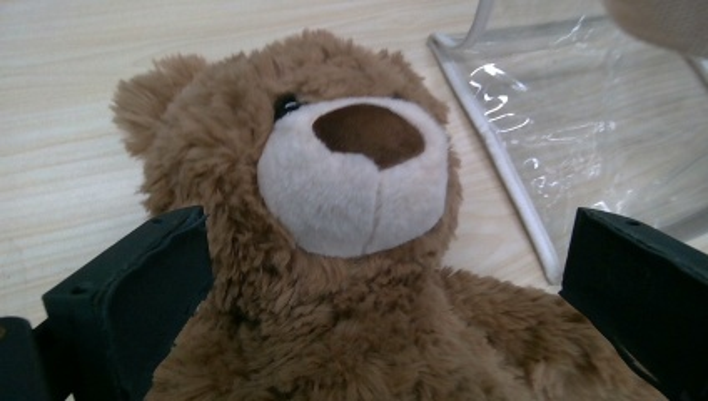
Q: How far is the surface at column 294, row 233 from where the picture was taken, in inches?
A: Approx. 4.5 inches.
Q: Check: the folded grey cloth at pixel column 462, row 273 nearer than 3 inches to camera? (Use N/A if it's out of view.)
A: N/A
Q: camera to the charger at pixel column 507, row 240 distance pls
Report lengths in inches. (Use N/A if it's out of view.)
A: N/A
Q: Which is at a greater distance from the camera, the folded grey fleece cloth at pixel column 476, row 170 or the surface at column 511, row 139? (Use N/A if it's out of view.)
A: N/A
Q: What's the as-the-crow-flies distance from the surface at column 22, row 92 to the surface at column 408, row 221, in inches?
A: Approx. 9.9 inches.
